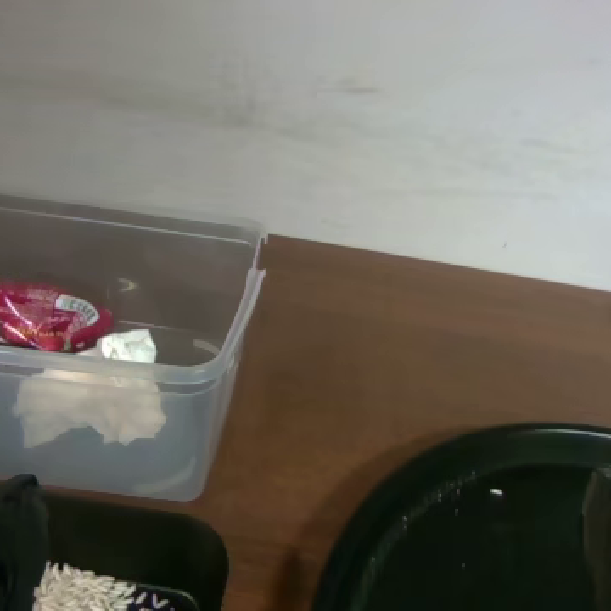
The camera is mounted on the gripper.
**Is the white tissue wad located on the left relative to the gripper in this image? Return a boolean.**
True

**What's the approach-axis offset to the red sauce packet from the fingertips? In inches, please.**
10.6

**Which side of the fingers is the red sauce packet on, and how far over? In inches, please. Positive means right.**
-8.1

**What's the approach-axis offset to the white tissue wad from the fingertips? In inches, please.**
5.2

